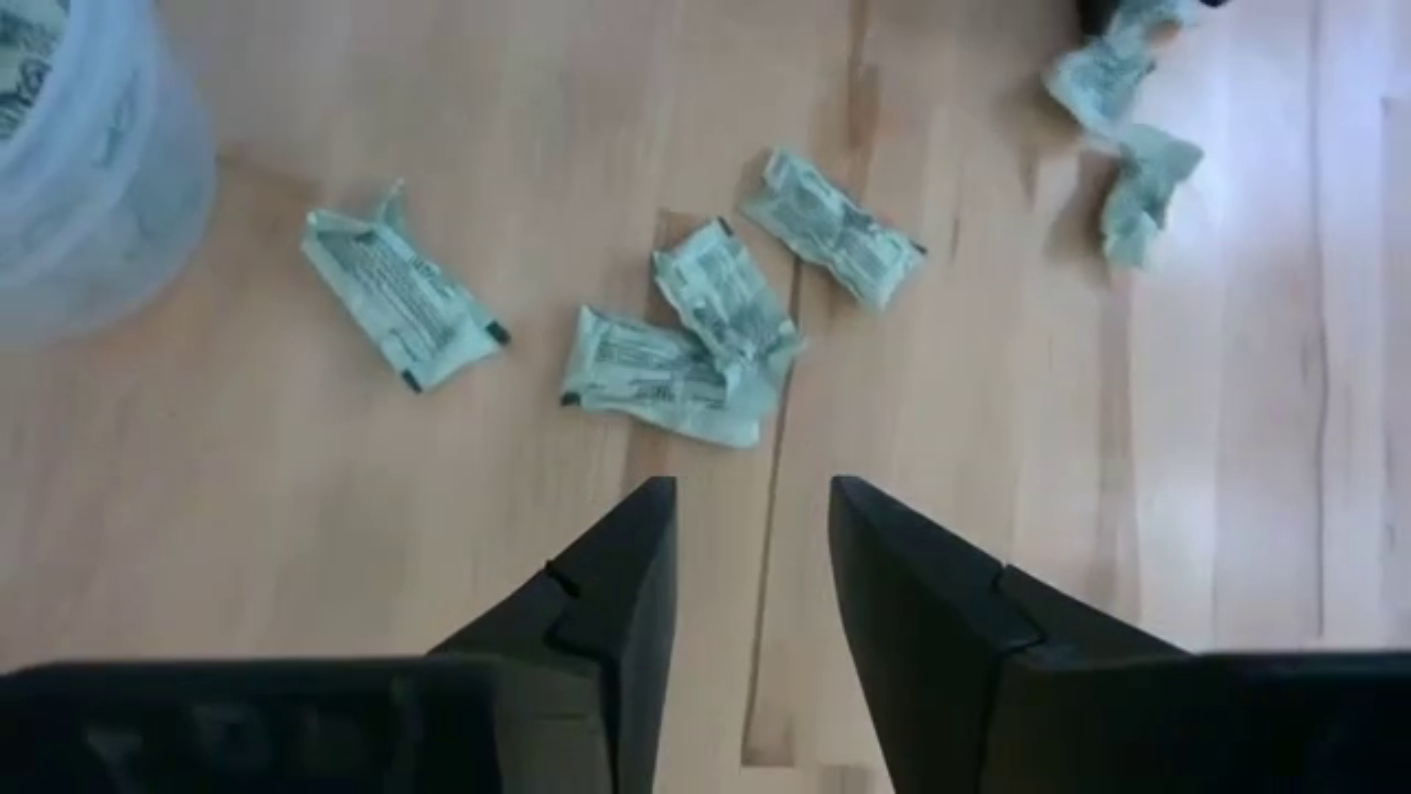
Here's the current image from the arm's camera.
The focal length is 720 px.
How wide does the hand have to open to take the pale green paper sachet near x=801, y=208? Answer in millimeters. 23
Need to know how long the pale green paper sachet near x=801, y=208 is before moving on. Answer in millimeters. 52
